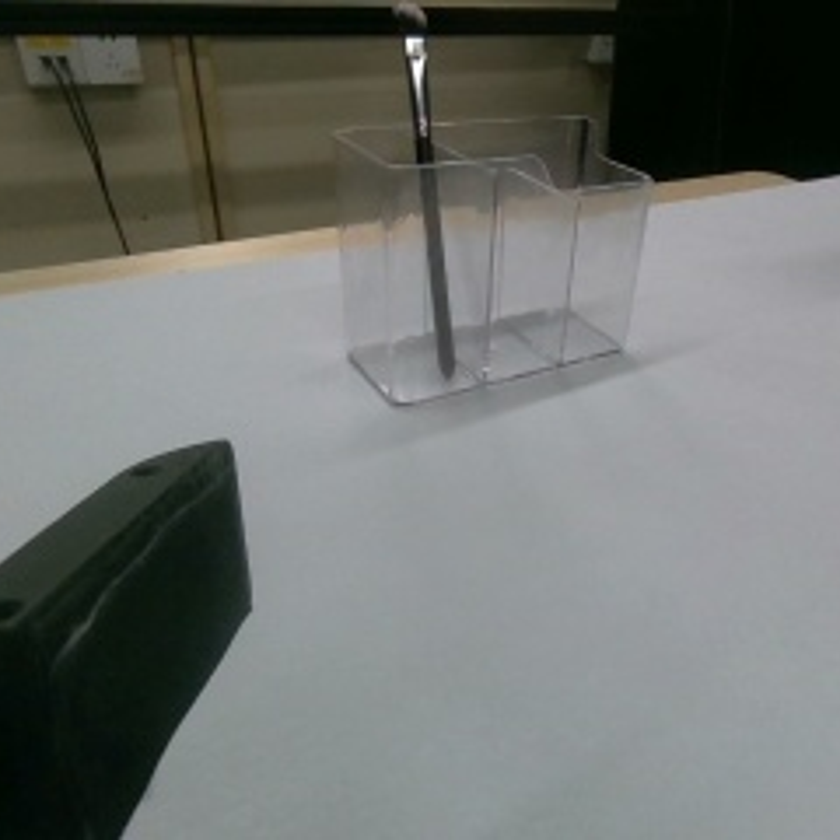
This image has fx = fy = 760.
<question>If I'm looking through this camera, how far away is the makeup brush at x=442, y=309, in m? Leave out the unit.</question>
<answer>0.304</answer>
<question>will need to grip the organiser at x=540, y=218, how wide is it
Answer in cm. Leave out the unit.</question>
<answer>13.2</answer>
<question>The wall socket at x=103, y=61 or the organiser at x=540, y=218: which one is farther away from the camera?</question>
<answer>wall socket</answer>
